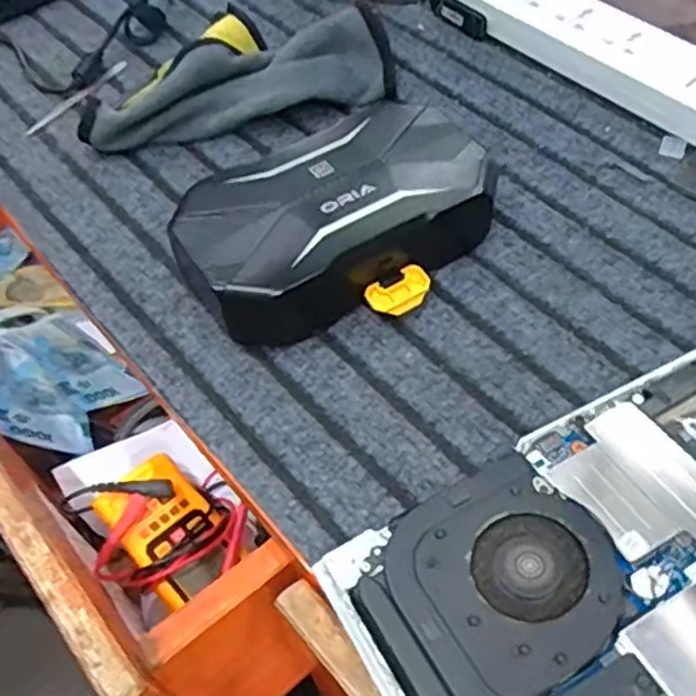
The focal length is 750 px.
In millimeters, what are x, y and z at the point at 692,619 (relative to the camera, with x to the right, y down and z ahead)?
(137, 108, 285)

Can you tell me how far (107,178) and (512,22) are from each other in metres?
0.325

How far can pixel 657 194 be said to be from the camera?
48.0cm

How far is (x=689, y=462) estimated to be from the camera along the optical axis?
1.091 ft

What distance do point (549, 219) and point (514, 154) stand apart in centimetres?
6.8

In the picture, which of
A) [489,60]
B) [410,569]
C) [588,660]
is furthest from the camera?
[489,60]

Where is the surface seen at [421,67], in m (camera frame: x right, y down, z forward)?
(0.057, -0.216, 0.585)

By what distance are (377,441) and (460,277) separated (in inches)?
4.81

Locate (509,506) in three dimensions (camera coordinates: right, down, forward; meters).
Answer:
(0.073, 0.071, 0.329)

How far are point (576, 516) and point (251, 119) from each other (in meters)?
0.360

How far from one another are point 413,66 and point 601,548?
16.24 inches

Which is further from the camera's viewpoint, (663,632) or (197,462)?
(197,462)

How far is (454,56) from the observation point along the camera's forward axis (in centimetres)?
59.4

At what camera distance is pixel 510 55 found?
59.0cm

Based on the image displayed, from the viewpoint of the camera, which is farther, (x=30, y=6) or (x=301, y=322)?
(x=30, y=6)

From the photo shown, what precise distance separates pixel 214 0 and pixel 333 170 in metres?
0.329

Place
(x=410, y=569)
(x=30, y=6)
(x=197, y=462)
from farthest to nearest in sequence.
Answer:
(x=30, y=6)
(x=197, y=462)
(x=410, y=569)

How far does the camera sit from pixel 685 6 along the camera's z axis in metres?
0.785

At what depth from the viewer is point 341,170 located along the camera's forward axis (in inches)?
17.37

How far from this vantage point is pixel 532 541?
0.318 m

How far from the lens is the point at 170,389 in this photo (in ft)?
1.372

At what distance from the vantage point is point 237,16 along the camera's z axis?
57.0cm

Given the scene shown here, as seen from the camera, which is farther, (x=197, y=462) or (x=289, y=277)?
(x=197, y=462)
